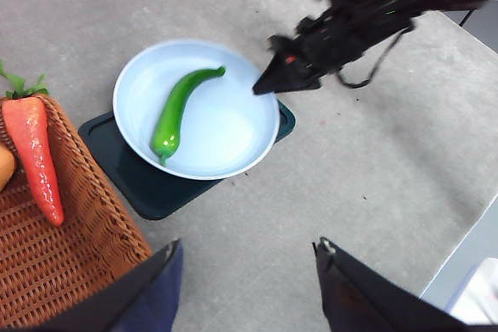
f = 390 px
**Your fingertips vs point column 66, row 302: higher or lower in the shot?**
higher

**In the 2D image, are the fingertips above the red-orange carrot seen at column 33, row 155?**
no

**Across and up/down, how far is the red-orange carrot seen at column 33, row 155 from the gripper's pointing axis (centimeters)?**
left: 22.2 centimeters, down: 5.3 centimeters

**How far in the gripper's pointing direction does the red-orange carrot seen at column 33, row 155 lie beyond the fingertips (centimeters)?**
about 26.9 centimeters

